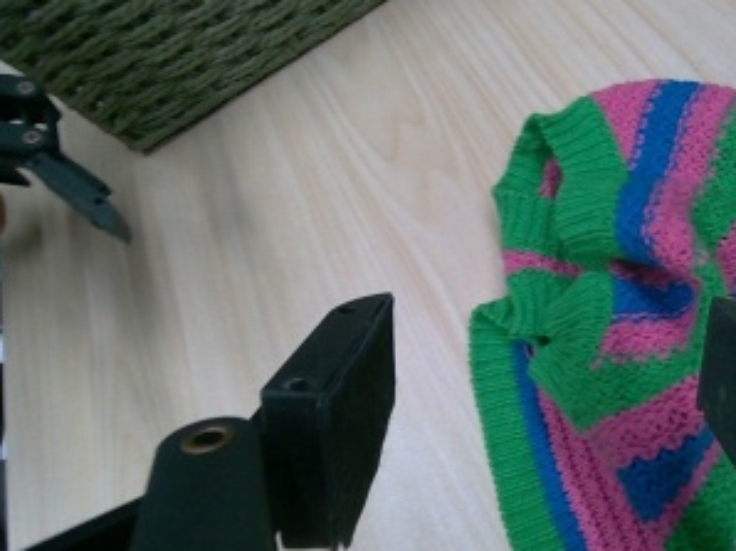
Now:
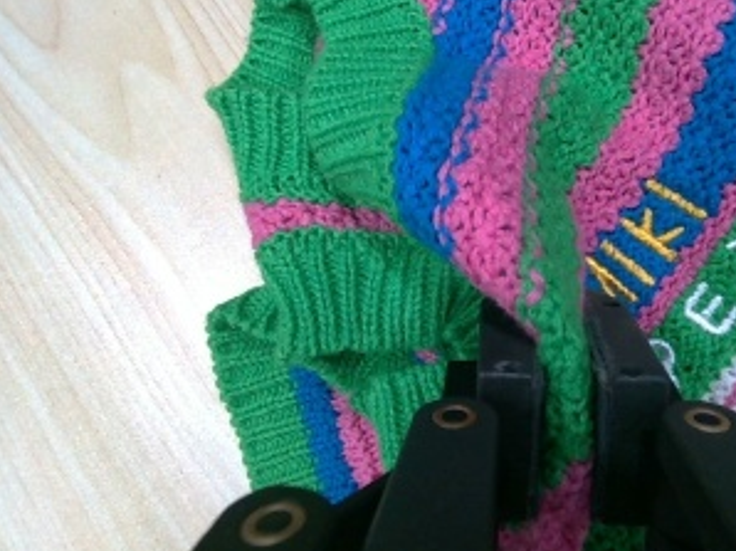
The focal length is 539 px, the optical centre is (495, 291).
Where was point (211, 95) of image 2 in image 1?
[485, 190]
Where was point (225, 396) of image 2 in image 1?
[473, 360]
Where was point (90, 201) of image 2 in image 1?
[402, 245]
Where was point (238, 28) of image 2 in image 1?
[497, 153]
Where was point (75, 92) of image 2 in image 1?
[400, 184]
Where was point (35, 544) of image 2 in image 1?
hidden
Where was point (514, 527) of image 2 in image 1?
hidden
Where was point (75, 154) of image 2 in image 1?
[396, 218]
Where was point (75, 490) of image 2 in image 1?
hidden
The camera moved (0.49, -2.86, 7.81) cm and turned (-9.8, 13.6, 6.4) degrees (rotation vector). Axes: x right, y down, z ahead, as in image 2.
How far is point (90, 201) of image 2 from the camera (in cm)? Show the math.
In image 1: (402, 245)
Lens distortion: small
Corrected for the turn = (402, 245) rotated by (9.8, -13.6, -6.4) degrees = (246, 162)
Disparity in x = 246 - 90 = 156 px
Pixels from centre = 246 - 495 = -249 px
Depth = (focal length × move right - pixels from centre × move ahead) / disparity = (539 × 0.49 - (-249) × 7.81) / 156 = (264.11 - (-1944.69)) / 156 = 2208.8 / 156 = 14.2 cm
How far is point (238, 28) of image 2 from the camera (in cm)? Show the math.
In image 1: (497, 153)
Lens distortion: small
Corrected for the turn = (497, 153) rotated by (9.8, -13.6, -6.4) degrees = (340, 51)
Disparity in x = 340 - 238 = 102 px
Pixels from centre = 340 - 495 = -155 px
Depth = (focal length × move right - pixels from centre × move ahead) / disparity = (539 × 0.49 - (-155) × 7.81) / 102 = (264.11 - (-1210.55)) / 102 = 1474.66 / 102 = 14.5 cm
